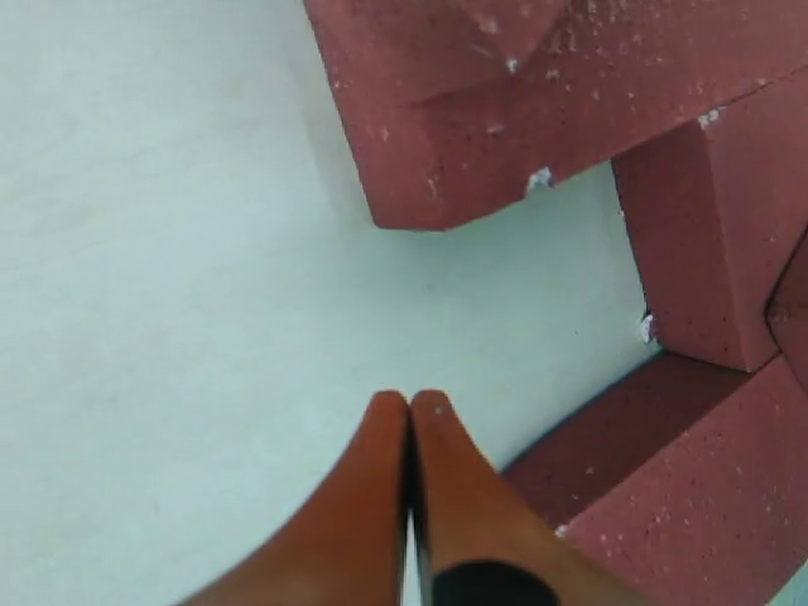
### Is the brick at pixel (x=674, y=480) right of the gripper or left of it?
Right

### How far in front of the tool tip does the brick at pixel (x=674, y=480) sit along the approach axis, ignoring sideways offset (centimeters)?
10.5 centimeters

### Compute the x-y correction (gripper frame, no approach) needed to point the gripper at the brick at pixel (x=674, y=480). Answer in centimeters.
Right: 10.7 centimeters, down: 9.3 centimeters

